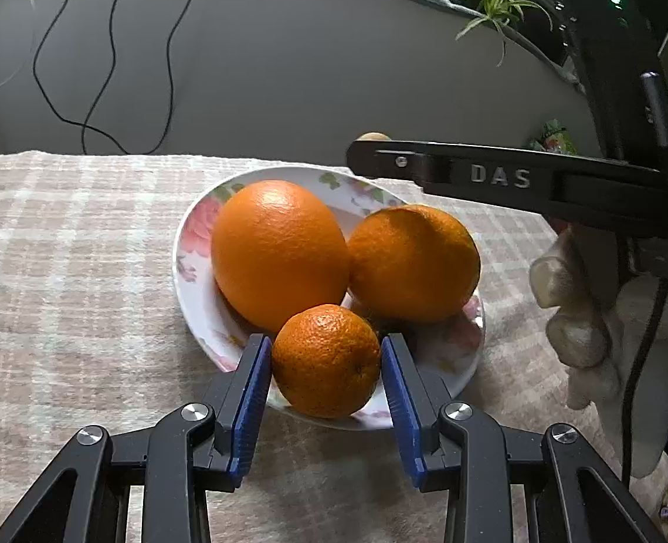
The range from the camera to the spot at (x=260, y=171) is 226 mm.
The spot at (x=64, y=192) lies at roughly 199 mm from the camera.
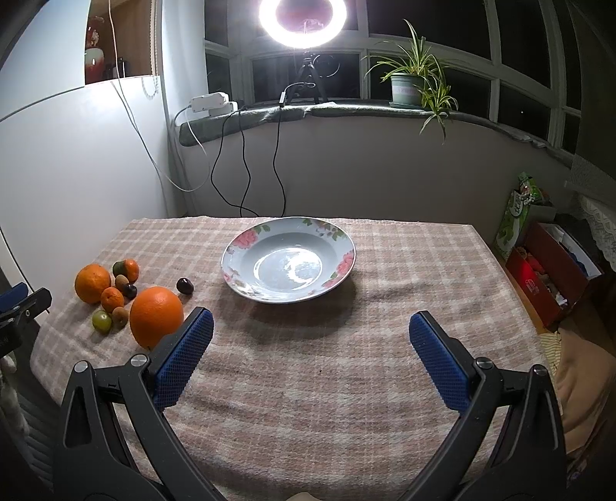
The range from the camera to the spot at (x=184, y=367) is 74 mm.
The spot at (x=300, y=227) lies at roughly 376 mm from the camera.
